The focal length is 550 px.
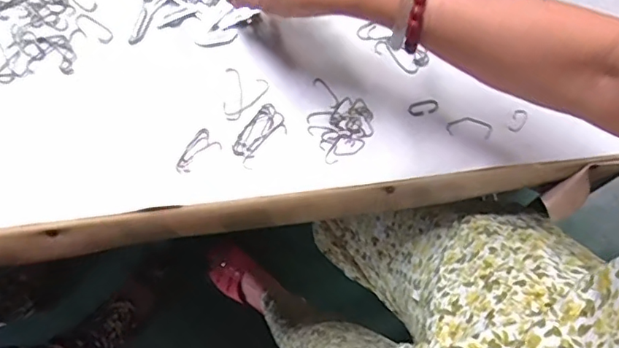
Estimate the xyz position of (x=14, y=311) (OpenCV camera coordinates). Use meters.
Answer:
(-0.596, 0.285, 1.173)

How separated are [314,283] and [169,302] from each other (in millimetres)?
333

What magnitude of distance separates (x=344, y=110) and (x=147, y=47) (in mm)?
202

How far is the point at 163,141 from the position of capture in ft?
1.75

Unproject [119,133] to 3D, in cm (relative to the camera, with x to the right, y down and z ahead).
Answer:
(-17.7, -3.6, 54.6)

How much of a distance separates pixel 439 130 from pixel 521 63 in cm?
12.5

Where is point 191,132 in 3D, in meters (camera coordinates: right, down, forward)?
(-0.108, -0.037, 0.533)

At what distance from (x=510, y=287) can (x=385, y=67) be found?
0.24m

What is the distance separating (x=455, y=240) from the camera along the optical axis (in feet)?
1.75

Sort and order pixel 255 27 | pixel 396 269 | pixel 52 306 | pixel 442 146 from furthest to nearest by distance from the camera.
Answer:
pixel 52 306
pixel 396 269
pixel 255 27
pixel 442 146

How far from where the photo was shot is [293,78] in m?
0.54

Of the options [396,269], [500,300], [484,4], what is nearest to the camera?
[484,4]

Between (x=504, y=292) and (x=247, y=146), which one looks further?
(x=247, y=146)

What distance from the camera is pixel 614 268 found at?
0.33 meters

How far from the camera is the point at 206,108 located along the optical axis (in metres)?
0.54

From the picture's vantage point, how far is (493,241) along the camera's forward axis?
0.50 metres

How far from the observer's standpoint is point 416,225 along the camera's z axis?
0.61 m

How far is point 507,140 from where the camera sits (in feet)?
1.63

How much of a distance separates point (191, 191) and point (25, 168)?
16.1cm

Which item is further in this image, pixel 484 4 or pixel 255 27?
pixel 255 27

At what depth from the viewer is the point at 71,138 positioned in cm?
55.3

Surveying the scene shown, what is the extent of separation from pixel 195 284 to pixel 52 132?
0.74 m

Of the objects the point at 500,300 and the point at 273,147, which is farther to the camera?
the point at 273,147
